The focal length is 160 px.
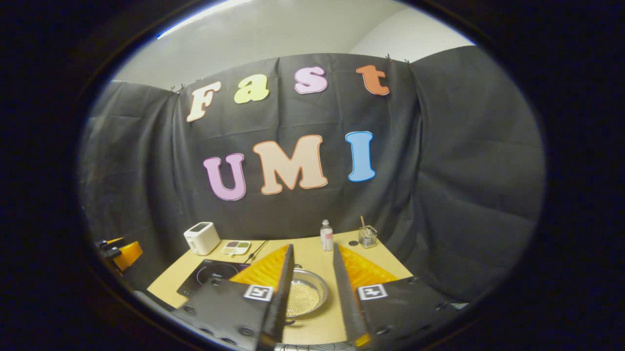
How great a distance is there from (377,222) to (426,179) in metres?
0.451

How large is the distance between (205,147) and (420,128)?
4.547ft

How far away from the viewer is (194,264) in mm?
525

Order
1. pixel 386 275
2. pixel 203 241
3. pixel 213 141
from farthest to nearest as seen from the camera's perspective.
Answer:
pixel 213 141 → pixel 203 241 → pixel 386 275

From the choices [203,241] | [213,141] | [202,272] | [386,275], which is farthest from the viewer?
[213,141]

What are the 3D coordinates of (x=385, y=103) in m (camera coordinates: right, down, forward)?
(0.488, -0.573, 0.851)

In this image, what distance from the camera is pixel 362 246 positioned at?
70.4 cm

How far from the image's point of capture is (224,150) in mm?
791

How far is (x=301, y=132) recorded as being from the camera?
2.720ft

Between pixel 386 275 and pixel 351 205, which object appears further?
pixel 351 205

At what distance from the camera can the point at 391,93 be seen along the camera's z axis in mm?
828

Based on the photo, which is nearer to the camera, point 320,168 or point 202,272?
point 202,272

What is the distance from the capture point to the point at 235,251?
2.312 ft

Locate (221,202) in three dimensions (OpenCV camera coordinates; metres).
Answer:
(-0.552, 0.155, 0.832)

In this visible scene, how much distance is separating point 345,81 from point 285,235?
1.162 meters

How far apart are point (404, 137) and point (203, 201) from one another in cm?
134.4

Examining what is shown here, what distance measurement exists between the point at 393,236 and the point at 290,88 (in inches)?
50.00

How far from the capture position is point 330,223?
2.999 feet

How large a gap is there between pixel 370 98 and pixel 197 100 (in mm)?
1168

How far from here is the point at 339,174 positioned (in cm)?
88.5

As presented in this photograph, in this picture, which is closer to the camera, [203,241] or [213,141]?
[203,241]

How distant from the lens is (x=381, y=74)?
0.796 metres

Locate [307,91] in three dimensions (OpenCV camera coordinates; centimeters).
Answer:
(-2.8, -59.1, 80.2)
